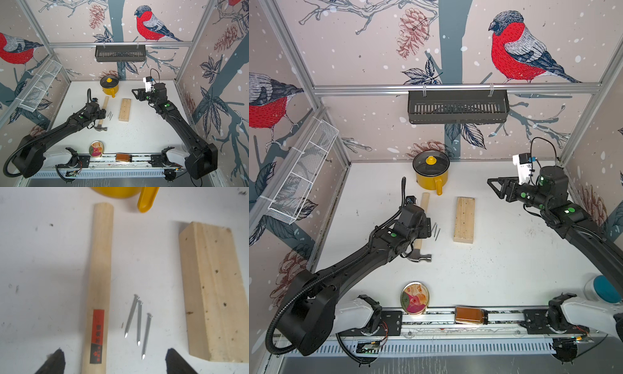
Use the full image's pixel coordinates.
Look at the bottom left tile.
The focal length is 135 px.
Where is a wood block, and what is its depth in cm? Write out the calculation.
Pixel: (213, 290)
Edge pixels: (212, 225), (224, 362)
Apparent size = sqrt((224 - 212)^2 + (362 - 225)^2) = 138 px
Real size: about 20.0 cm
Depth = focal length * real size / apparent size = 135 * 20.0 / 138 = 19.6 cm
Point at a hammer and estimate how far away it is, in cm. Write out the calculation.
Pixel: (100, 277)
Edge pixels: (86, 301), (109, 302)
Apparent size = sqrt((109 - 86)^2 + (302 - 301)^2) = 23 px
Real size: about 3.2 cm
Depth = focal length * real size / apparent size = 135 * 3.2 / 23 = 18.8 cm
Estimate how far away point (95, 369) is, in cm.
16.4
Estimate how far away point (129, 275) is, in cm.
22.7
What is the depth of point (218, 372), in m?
0.21
